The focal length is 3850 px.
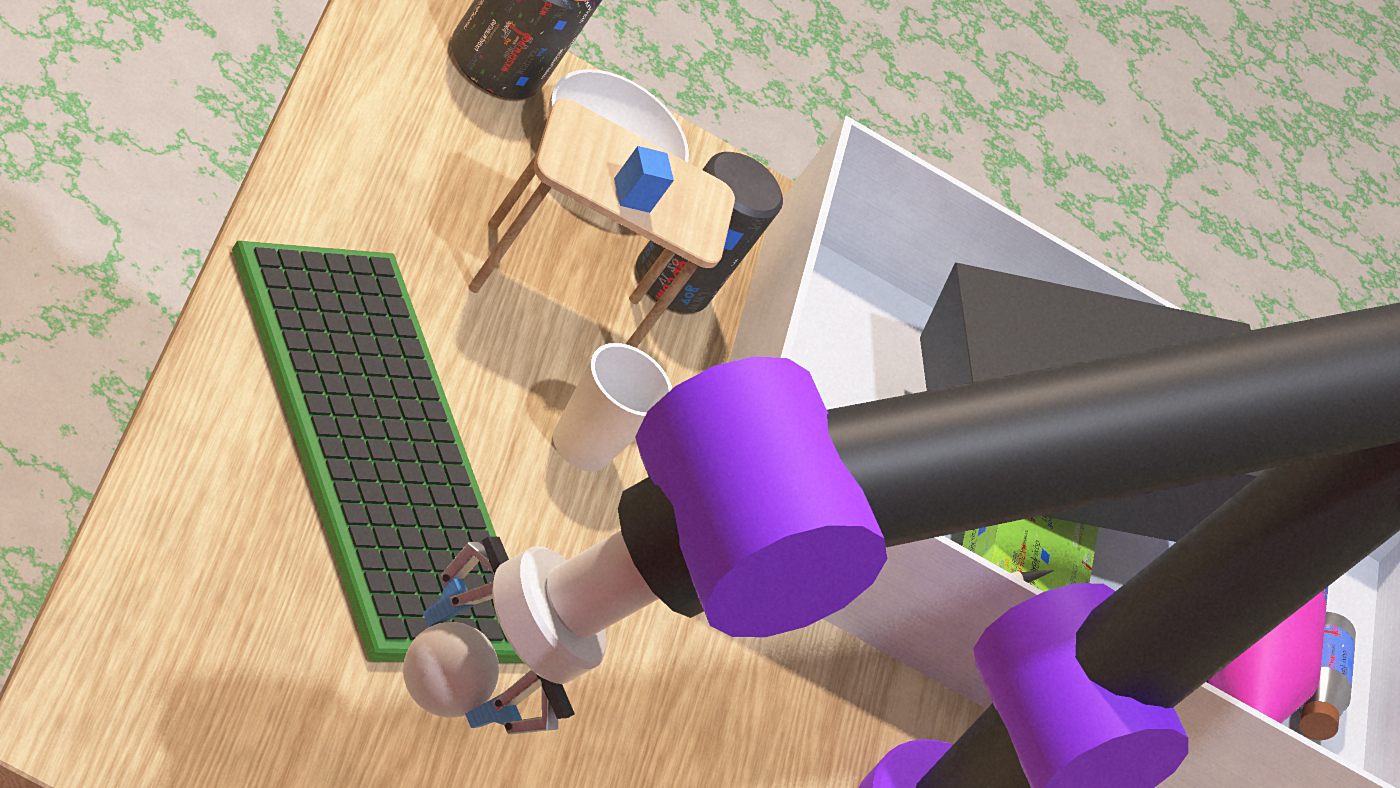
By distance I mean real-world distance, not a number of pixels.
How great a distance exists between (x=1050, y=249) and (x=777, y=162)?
1456 mm

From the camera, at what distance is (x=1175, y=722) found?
8.436 ft

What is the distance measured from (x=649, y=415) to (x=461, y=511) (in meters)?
0.521

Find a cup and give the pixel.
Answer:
(608, 406)

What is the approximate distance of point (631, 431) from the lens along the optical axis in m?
2.761

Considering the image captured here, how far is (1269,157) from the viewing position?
5.042 metres

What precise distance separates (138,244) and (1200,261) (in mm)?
1510

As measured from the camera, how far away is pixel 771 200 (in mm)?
2907

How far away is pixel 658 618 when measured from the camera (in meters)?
2.738

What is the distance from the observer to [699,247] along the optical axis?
9.210 feet

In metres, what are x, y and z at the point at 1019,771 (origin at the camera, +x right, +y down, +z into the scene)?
(0.217, 0.256, 2.612)

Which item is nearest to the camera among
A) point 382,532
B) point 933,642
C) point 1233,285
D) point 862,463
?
point 862,463

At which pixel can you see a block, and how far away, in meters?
(643, 179), 2.774 meters

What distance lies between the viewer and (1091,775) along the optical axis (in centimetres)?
257.3

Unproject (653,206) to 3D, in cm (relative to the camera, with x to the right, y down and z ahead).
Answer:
(-3.4, -13.6, 279.9)

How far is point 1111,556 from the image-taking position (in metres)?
3.035

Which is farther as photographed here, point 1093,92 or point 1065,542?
point 1093,92

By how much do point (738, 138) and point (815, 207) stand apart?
1.547 metres
